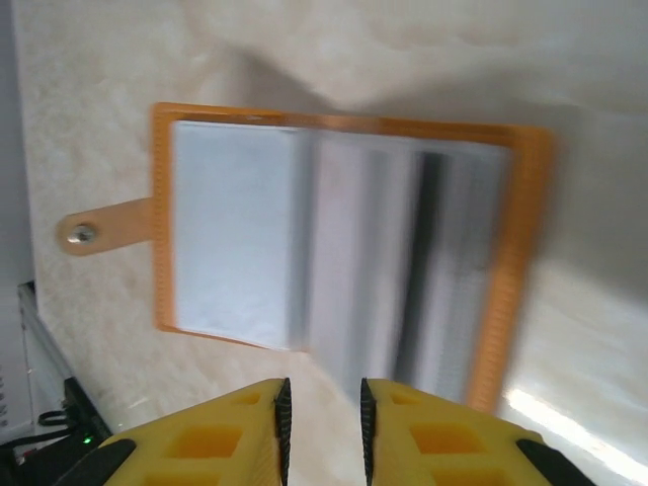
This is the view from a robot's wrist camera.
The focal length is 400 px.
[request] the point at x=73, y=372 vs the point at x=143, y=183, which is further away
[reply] the point at x=73, y=372
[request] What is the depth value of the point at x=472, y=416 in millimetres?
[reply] 70 mm
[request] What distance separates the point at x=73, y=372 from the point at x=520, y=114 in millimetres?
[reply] 544 mm
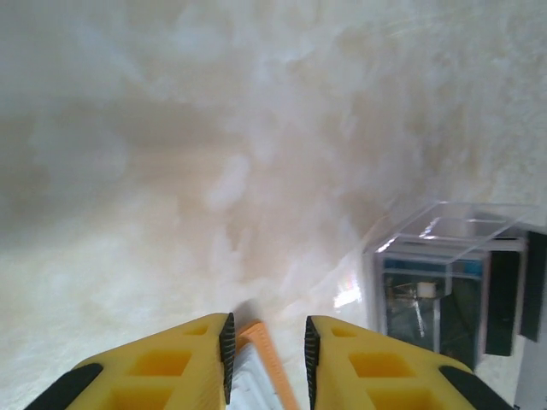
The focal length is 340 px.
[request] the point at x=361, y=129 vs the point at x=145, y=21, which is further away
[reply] the point at x=361, y=129
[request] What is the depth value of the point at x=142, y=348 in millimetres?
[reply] 70 mm
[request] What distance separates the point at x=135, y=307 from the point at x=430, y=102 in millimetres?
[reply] 229 mm
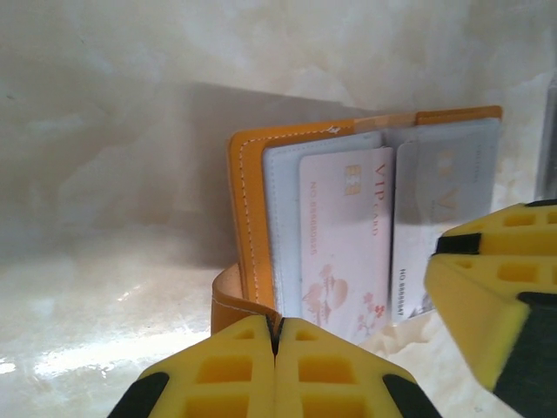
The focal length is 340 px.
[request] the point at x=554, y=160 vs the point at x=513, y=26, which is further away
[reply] the point at x=554, y=160
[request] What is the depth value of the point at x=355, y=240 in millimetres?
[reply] 138 mm
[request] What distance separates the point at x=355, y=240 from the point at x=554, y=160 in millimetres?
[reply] 177 mm
